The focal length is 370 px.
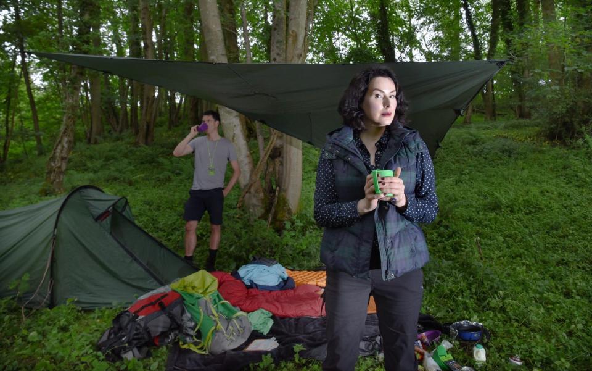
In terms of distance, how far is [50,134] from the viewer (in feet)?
56.4

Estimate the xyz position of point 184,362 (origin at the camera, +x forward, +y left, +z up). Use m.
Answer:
(2.50, 0.76, -1.21)

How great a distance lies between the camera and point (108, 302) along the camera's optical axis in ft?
10.8

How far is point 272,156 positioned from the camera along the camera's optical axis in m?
5.09

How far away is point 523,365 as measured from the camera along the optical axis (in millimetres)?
2377

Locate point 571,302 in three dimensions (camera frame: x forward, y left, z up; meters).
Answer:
(3.03, -2.28, -0.97)

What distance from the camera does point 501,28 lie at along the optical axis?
39.9 ft

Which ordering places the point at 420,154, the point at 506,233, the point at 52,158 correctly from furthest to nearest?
1. the point at 52,158
2. the point at 506,233
3. the point at 420,154

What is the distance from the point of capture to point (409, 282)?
1452mm

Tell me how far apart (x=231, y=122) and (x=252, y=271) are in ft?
6.54

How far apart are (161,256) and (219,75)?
2.10 m

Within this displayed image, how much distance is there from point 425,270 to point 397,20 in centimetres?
1351

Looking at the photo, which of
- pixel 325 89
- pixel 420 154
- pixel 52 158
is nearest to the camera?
pixel 420 154

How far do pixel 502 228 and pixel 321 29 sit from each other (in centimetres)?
875

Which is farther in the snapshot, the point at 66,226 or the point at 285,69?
the point at 66,226

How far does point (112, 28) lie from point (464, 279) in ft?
31.7

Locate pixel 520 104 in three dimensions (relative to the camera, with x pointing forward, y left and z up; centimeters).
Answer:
(1084, -662, 240)

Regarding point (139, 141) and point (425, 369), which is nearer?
point (425, 369)

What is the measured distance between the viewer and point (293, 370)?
2.41m

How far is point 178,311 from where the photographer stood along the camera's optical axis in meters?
2.75

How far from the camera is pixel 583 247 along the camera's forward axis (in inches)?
155

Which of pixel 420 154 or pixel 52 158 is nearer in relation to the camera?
pixel 420 154

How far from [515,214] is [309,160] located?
4878mm
